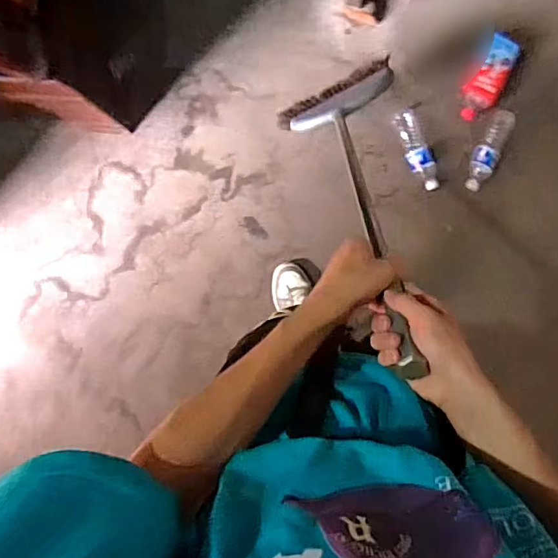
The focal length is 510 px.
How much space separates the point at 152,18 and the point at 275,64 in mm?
307

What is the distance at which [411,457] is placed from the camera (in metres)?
0.375

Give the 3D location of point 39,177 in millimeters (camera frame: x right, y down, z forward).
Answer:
(-581, -250, 1409)

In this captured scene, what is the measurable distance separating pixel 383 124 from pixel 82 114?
739 millimetres

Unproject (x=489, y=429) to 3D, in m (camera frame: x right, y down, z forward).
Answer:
(0.175, 0.125, 0.401)

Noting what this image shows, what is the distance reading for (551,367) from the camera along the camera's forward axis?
1.489 meters

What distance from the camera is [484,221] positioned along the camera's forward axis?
1.442 meters

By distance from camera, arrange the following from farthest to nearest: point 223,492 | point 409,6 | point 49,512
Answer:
point 409,6 > point 223,492 > point 49,512

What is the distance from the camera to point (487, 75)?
1.245m

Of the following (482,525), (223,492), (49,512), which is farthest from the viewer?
(223,492)

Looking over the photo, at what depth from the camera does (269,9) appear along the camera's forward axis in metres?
1.344

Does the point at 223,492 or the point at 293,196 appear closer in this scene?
the point at 223,492

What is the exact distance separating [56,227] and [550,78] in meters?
1.374

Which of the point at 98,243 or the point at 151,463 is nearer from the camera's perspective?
the point at 151,463

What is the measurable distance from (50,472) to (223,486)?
0.367ft

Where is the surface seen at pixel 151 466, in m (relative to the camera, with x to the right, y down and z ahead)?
(-0.091, 0.141, 0.399)

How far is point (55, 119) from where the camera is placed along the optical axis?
53.80 inches

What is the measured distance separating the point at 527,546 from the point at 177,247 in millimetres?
1196

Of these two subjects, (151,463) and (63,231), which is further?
(63,231)

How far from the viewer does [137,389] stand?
1.414m

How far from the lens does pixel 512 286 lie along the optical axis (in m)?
1.486

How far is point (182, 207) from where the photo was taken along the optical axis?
1.393m

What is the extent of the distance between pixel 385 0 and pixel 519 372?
1.150 metres
